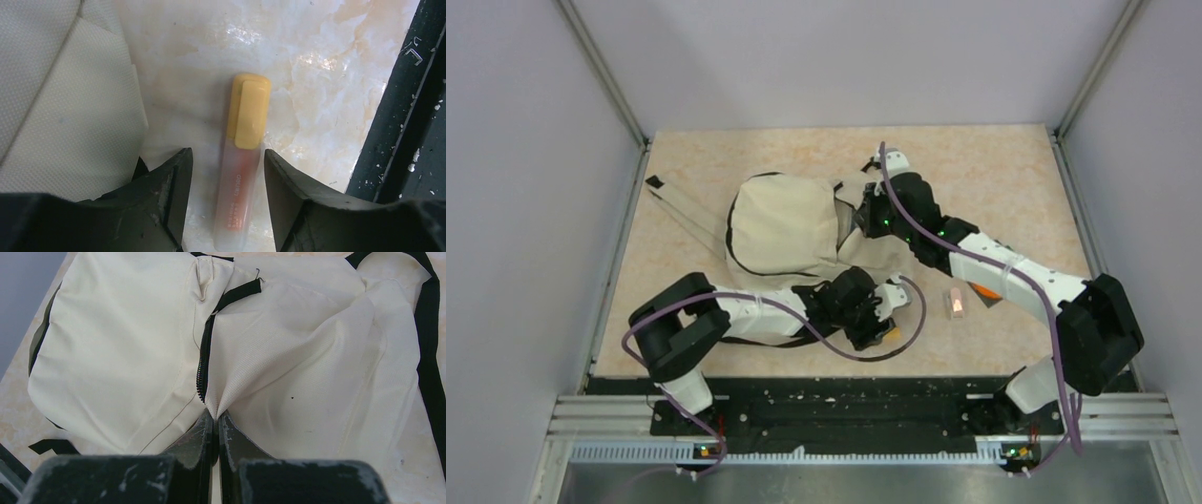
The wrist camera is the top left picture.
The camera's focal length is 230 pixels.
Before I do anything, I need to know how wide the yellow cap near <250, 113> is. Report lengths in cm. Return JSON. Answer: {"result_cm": 2.4}
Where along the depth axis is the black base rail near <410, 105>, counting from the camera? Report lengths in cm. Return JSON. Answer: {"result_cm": 17.1}
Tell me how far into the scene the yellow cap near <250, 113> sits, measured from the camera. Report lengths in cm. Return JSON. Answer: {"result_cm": 14.0}
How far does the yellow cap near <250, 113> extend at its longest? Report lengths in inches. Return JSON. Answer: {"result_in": 1.9}
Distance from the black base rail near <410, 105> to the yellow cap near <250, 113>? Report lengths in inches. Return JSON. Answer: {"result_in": 5.1}
